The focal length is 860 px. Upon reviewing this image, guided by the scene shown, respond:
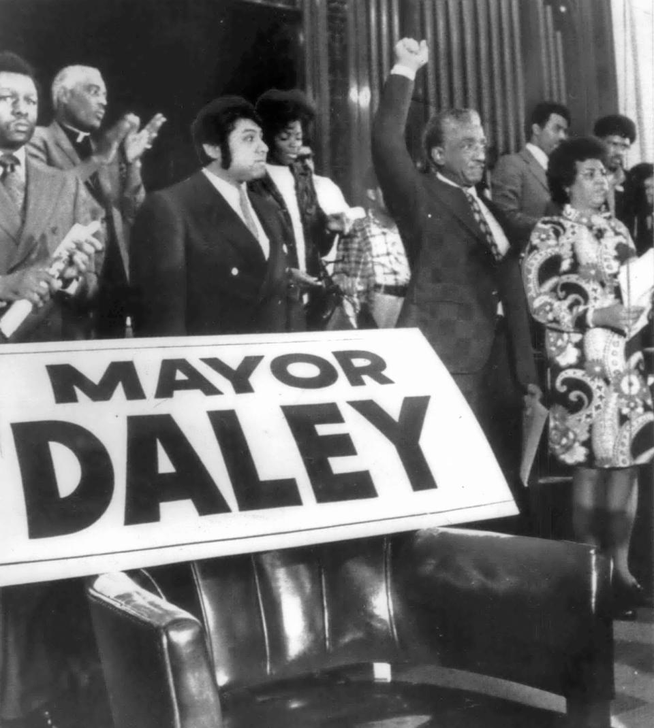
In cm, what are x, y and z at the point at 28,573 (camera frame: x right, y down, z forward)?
(-50, 35, 144)

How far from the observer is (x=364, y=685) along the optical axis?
1.54 metres

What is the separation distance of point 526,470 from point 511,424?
122 mm

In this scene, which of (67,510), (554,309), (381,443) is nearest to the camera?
(67,510)

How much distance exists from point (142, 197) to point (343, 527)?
2.62ft

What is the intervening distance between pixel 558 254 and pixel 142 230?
1.02 meters

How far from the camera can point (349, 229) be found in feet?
6.55

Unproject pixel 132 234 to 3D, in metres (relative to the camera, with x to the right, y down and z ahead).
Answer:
(-0.41, -0.27, 1.79)

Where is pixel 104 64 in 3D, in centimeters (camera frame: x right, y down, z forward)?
(-45, -61, 174)

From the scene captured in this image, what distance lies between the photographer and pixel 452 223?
2064 mm

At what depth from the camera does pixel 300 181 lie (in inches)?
76.9

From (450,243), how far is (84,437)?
99 cm

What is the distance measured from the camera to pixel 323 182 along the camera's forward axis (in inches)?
77.4

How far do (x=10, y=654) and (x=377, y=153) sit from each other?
1.33 meters

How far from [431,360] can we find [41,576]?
0.94 metres

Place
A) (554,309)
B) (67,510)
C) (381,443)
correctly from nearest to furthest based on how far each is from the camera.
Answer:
(67,510), (381,443), (554,309)

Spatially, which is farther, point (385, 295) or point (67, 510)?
point (385, 295)

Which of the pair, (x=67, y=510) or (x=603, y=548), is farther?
(x=603, y=548)

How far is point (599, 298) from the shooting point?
2.11 meters

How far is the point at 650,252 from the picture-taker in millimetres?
2213

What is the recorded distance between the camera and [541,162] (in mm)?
2180

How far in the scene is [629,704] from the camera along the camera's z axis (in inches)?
70.1
